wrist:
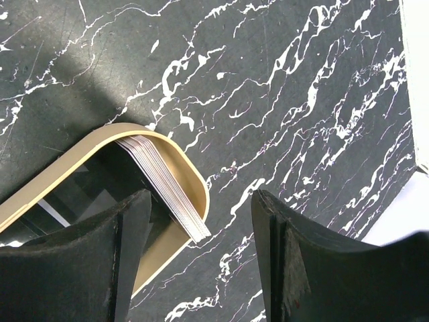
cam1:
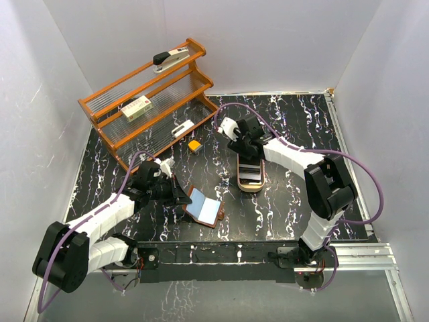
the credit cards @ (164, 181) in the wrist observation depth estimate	15.7 centimetres
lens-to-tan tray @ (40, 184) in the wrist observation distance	14.8 centimetres
